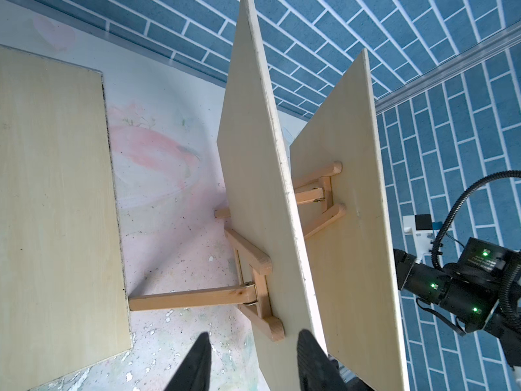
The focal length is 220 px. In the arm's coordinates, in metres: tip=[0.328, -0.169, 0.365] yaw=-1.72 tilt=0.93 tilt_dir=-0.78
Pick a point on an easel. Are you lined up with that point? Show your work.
Easel: at (247, 294)
Spot straight below the gripper: (122, 283)
Offset right in the image ≈ 0.099 m
Offset up in the image ≈ -0.004 m
Image right, in the arm's axes = (cos(yaw), sin(yaw)) = (cos(-1.72), sin(-1.72)) = (-0.149, -0.989)
Image up, in the arm's axes = (-sin(yaw), cos(yaw)) = (0.989, -0.149)
Move = offset right · image right + offset up · image up = 0.099 · (-0.149, -0.989) + (-0.004) · (0.989, -0.149) = (-0.019, -0.097) m
Goal = tip + move = (0.328, -0.169) + (-0.019, -0.097) = (0.309, -0.266) m
Distance to move = √((-0.019)² + (-0.097)²) = 0.099 m
Lined up (within 0.02 m)? 0.099 ≥ 0.02, so no
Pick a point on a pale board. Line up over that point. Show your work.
Pale board: at (39, 321)
Spot straight below the gripper: (122, 283)
Offset right in the image ≈ -0.094 m
Offset up in the image ≈ -0.042 m
Image right, in the arm's axes = (cos(yaw), sin(yaw)) = (cos(-1.72), sin(-1.72)) = (-0.149, -0.989)
Image up, in the arm's axes = (-sin(yaw), cos(yaw)) = (0.989, -0.149)
Move = offset right · image right + offset up · image up = -0.094 · (-0.149, -0.989) + (-0.042) · (0.989, -0.149) = (-0.028, 0.099) m
Goal = tip + move = (0.328, -0.169) + (-0.028, 0.099) = (0.300, -0.070) m
Distance to move = √((-0.028)² + 0.099²) = 0.103 m
Lined up to begin with (within 0.02 m)? 0.103 ≥ 0.02, so no
